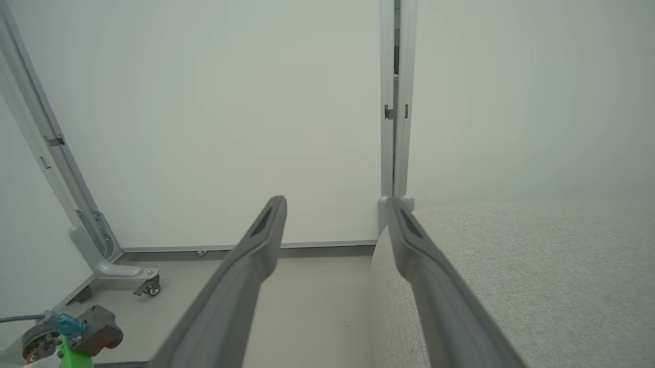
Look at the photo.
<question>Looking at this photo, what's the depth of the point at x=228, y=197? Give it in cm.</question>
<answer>78.1 cm</answer>
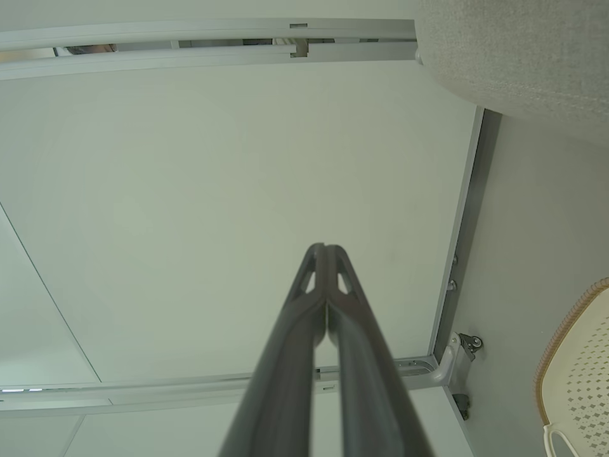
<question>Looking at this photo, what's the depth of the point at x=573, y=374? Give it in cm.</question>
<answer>43.7 cm</answer>
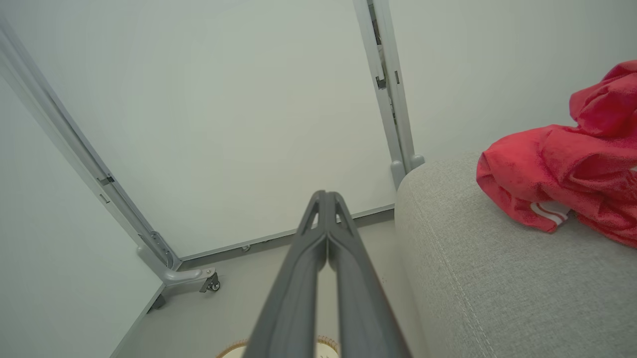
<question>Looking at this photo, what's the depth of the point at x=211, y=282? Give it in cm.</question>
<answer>87.0 cm</answer>
